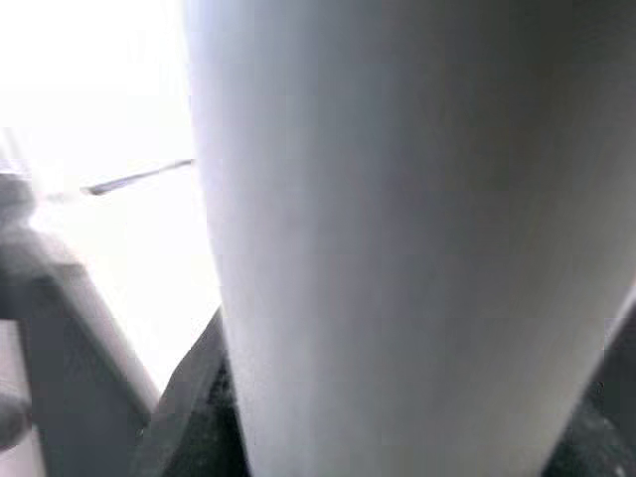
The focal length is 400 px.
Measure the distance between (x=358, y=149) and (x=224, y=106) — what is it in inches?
0.60

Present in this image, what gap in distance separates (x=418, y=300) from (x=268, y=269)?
0.057ft

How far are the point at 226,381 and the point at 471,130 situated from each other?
52mm

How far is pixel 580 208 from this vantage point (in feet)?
0.128

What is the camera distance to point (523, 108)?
0.114ft

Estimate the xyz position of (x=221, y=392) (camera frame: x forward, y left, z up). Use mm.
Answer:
(63, 15, -25)

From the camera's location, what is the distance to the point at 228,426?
2.41 inches

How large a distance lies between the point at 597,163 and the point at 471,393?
0.029 m

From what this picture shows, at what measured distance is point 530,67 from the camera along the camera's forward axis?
1.32 inches

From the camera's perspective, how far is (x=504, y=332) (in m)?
0.045

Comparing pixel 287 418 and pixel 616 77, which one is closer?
pixel 616 77

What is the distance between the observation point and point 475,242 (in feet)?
0.130

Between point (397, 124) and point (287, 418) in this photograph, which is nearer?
point (397, 124)

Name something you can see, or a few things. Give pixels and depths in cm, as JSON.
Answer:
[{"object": "leg", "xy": [397, 239], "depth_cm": 4.0}]

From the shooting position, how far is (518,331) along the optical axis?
0.045 meters

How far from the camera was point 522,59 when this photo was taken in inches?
1.31

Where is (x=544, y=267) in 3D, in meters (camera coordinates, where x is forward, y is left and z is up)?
(0.041, -0.023, -0.003)
